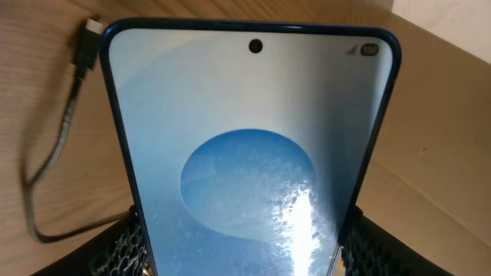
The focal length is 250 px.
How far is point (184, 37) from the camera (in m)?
0.061
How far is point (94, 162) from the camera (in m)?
0.235
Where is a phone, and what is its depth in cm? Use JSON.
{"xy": [249, 100], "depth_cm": 6.8}
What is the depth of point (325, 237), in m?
0.089
